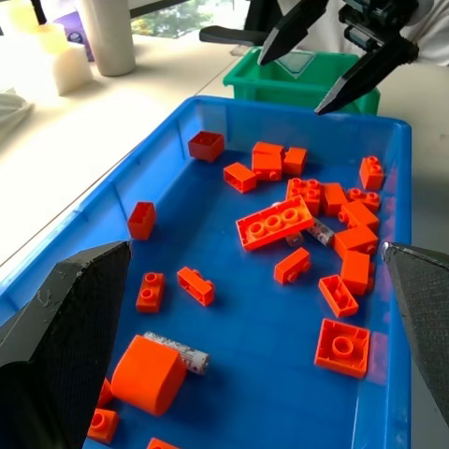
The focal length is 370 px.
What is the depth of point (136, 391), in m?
0.197
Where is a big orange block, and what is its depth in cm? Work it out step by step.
Position in the image: (147, 374)
Opposite edges: (119, 362), (179, 389)
Size in pixels = sqrt((179 - 119)^2 + (389 - 362)^2) = 66 px
True size ≈ 3.8 cm
Distance from the camera = focal length * true size / size in pixels = 370 * 3.8 / 66 = 21.3 cm
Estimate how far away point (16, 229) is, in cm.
35.1
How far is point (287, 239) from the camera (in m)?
0.300
